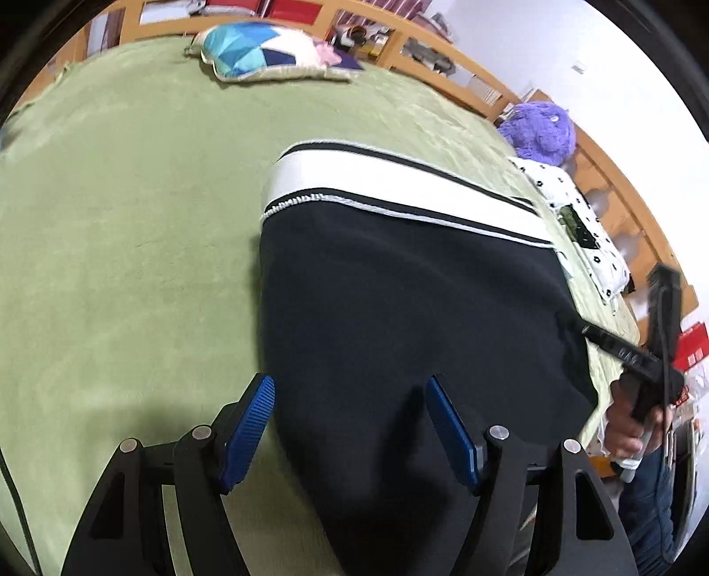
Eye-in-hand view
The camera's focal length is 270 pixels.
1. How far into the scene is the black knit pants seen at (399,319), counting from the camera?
143 mm or so.
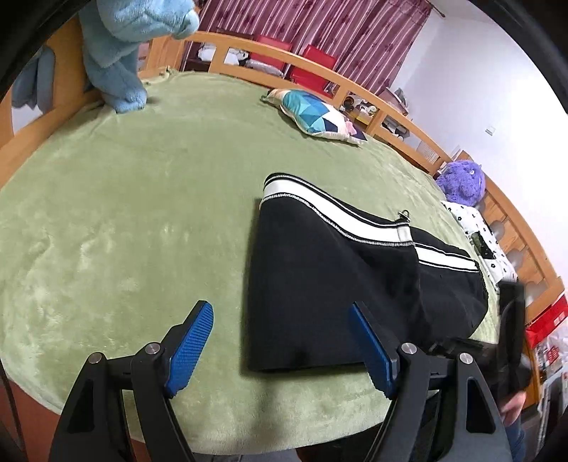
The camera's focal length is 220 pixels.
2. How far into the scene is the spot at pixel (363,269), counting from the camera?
245 mm or so.
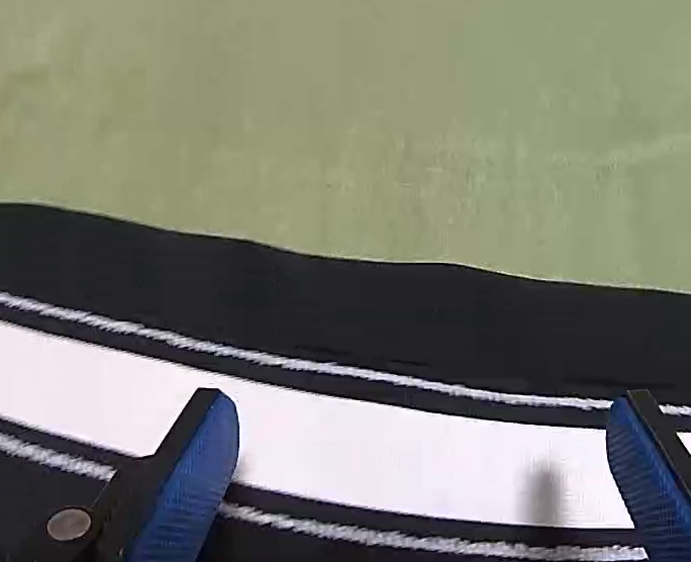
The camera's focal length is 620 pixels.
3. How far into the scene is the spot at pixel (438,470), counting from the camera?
155 mm or so.
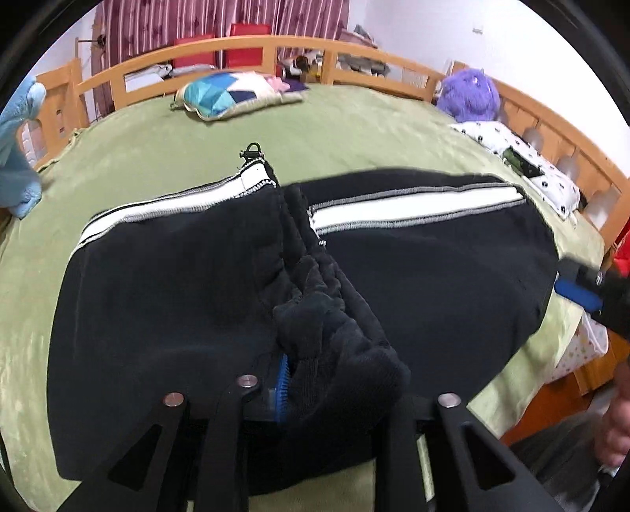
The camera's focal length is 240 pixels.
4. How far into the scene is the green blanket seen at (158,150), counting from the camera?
373 mm or so.
